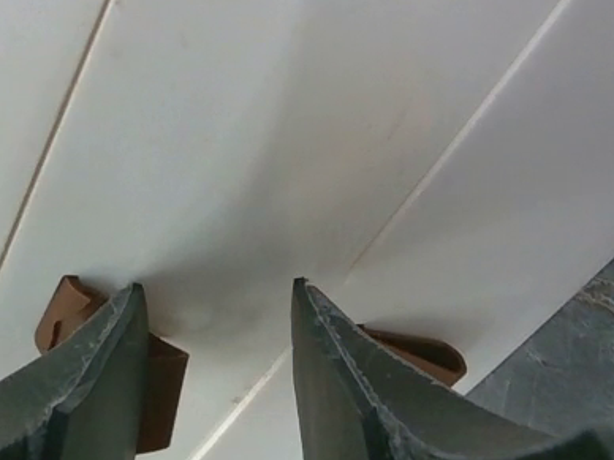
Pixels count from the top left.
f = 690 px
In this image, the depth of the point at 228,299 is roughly 0.155 m.
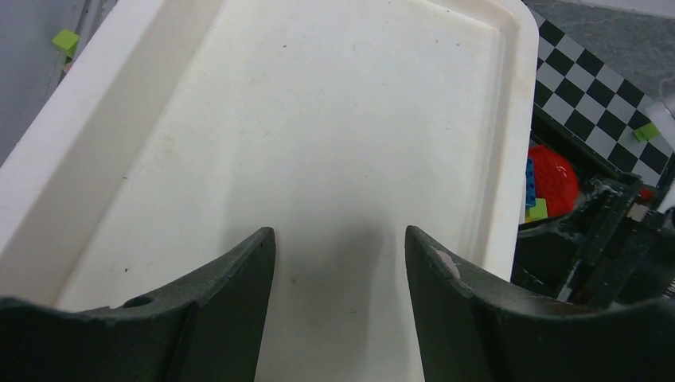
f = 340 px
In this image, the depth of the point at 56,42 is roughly 0.445 m.
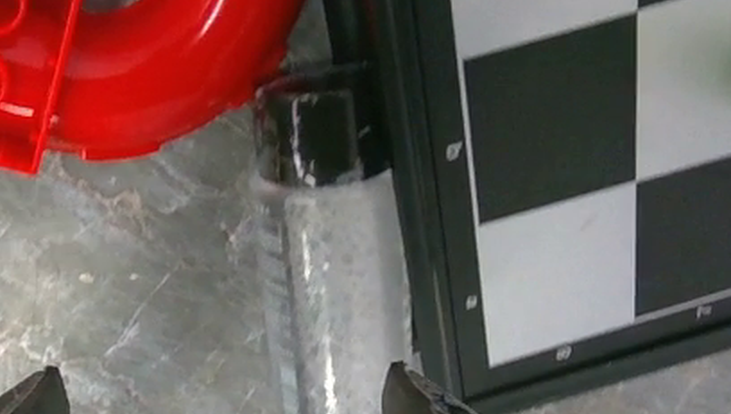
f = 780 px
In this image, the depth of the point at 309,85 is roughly 0.160 m.
